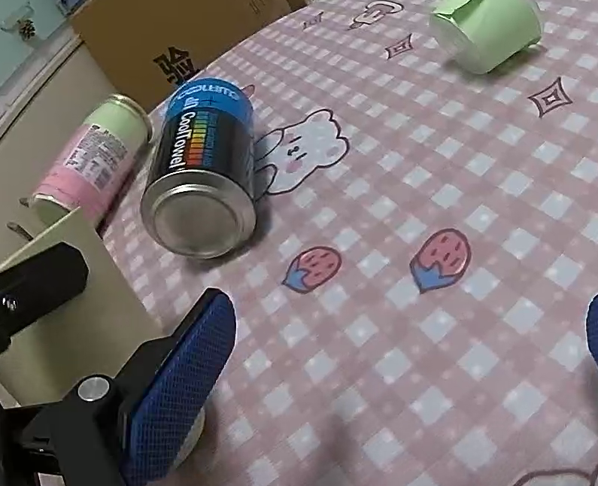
1. Work out how far pixel column 447, row 198 is from the camera's viewpoint. Measure in centimetres. Reply in plain English.
The depth of pixel column 447, row 198 is 21.5 cm.
2. Pixel column 246, row 177 and the cup located at column 84, row 318: which is further from the camera? Reply in plain English.
Of pixel column 246, row 177 and the cup located at column 84, row 318, the more remote from the camera is pixel column 246, row 177.
3. Okay, pixel column 461, row 273 versus pixel column 110, row 241: which one's closer to the camera? Reply in plain English.
In the depth comparison of pixel column 461, row 273 and pixel column 110, row 241, the closer one is pixel column 461, row 273.
4. How much distance separates the camera from pixel column 347, row 255? Measure in centimetres. Reply in plain English.
Seen from the camera, pixel column 347, row 255 lies at a depth of 22.8 cm.
5. Pixel column 141, row 146 and pixel column 204, row 10: how much farther off is the second one? Measure in centimetres. Reply in plain English.
The extra depth of pixel column 204, row 10 over pixel column 141, row 146 is 55.2 cm.
